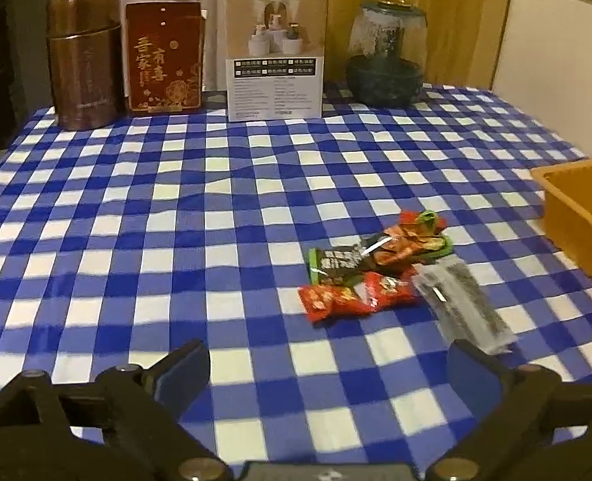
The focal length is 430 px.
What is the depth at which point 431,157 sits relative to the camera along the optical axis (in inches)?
20.63

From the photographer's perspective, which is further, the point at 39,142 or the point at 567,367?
the point at 39,142

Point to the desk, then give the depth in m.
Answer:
(119, 243), 0.364 m

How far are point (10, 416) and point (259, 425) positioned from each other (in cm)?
18.6

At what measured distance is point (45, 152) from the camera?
1.632 feet

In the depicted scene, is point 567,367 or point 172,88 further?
point 172,88

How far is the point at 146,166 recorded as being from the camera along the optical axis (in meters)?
0.48

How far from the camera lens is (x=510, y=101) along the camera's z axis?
0.75m

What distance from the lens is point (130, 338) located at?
0.28 metres

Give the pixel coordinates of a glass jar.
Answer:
(386,45)

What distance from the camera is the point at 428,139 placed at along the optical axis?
1.859 feet

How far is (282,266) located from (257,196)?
0.11 meters

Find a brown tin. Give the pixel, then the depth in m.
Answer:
(83, 59), 0.498 m

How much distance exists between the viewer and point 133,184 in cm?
44.4

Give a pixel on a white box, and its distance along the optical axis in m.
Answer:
[276,52], 0.534 m

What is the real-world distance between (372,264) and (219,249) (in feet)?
0.43

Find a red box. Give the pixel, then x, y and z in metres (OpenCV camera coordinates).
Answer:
[163, 56], at (-0.184, -0.250, 0.540)

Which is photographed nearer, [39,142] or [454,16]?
[39,142]

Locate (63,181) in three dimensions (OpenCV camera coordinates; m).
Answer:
(-0.266, -0.067, 0.442)

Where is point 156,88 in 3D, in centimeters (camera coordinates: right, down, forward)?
(-19.9, -21.2, 56.5)

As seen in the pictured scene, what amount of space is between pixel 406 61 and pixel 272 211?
1.164 feet

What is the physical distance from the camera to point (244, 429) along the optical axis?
0.24 m
